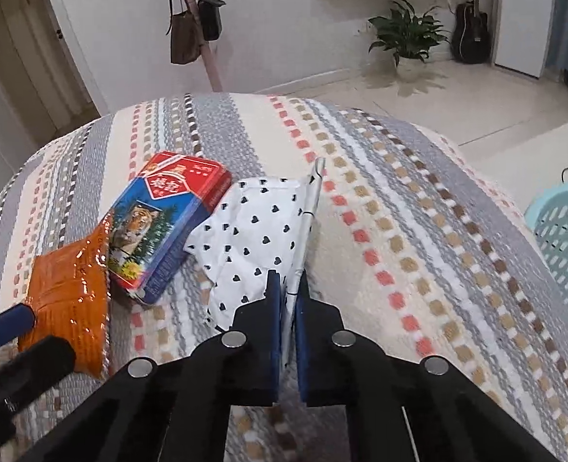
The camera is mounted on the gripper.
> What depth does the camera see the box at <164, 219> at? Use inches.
5.9 inches.
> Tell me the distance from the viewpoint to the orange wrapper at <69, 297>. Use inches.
3.9 inches.
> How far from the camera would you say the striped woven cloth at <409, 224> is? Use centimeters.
14.3 centimeters.
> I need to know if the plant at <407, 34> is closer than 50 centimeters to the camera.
No.
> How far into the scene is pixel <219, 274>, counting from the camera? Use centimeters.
13.6 centimeters.
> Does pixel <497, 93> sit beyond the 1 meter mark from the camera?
Yes.
